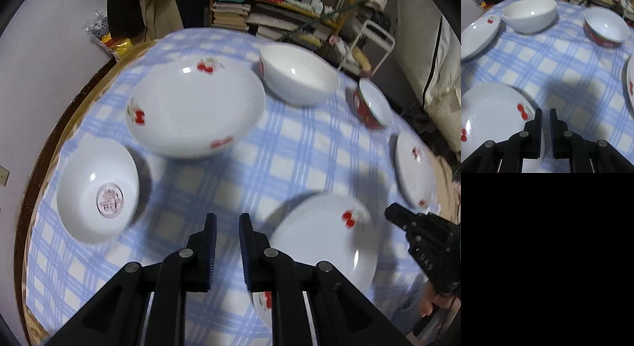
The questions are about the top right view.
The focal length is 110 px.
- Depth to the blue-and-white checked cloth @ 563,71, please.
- 8.0 inches.
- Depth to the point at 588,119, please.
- 6.5 inches.
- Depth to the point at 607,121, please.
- 6.3 inches.
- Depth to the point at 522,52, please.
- 8.7 inches.
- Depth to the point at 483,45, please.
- 8.7 inches.
